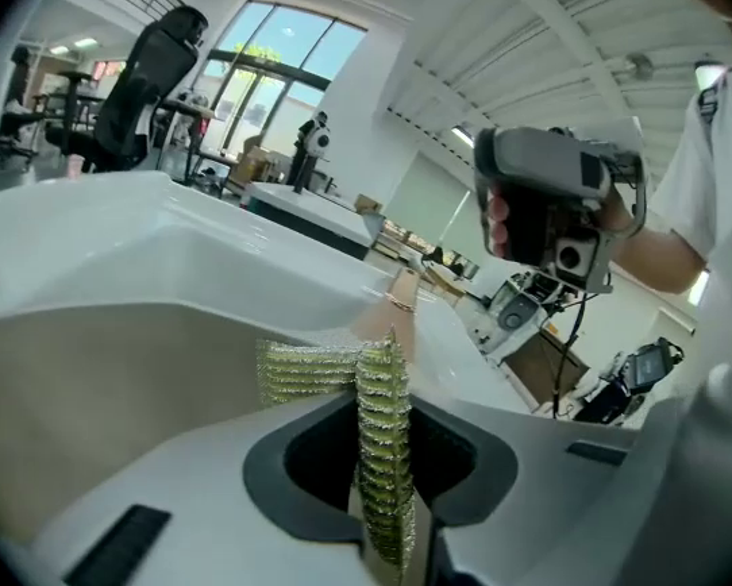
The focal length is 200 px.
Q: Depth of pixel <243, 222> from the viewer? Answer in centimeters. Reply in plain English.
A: From the viewpoint of this photo, pixel <243, 222> is 21.0 cm away.
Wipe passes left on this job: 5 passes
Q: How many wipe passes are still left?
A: There are 5 passes left.
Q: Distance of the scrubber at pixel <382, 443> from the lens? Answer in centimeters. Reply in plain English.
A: The range from the camera to the scrubber at pixel <382, 443> is 7.8 cm.
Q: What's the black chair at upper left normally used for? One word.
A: Sitting
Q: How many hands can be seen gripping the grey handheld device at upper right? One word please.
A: One
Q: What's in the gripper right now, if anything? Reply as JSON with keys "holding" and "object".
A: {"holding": true, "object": "green ridged scrubber with shiny silvery stripes"}
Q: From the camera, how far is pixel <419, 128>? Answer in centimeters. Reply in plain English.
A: The depth at pixel <419, 128> is 353.1 cm.
